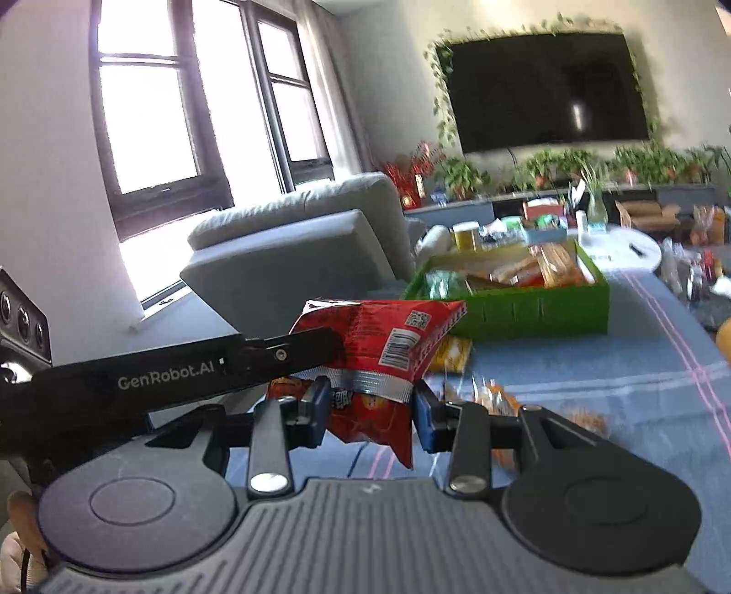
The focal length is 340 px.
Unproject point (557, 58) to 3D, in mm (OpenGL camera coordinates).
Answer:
(1348, 1753, -1663)

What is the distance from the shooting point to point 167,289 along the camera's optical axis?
43.98 inches

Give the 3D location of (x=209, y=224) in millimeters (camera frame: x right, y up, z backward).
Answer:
(-400, 202, -772)

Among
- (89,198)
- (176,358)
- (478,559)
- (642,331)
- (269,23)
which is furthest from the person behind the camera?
(269,23)

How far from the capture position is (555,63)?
1.686 meters

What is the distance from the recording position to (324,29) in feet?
6.336

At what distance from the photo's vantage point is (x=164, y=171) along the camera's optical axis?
1129mm

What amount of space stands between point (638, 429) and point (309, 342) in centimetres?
26.8

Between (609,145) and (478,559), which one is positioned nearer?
(478,559)

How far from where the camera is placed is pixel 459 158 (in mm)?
2268

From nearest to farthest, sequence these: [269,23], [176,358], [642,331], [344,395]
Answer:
1. [176,358]
2. [344,395]
3. [642,331]
4. [269,23]

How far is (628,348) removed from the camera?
29.5 centimetres

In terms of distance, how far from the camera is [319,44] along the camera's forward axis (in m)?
1.902

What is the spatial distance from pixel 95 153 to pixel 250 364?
1.170 metres

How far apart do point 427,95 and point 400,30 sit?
61.1 centimetres

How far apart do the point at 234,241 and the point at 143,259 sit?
616 mm

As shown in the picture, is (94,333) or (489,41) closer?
(94,333)

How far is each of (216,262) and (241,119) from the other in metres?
1.303

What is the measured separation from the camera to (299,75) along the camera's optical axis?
6.654 feet

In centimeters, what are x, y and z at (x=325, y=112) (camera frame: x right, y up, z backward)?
(-30.3, 133.6, -209.1)

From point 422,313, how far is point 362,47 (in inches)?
111.43

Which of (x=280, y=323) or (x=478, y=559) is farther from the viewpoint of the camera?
(x=280, y=323)

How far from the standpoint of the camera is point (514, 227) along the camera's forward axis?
3.751ft
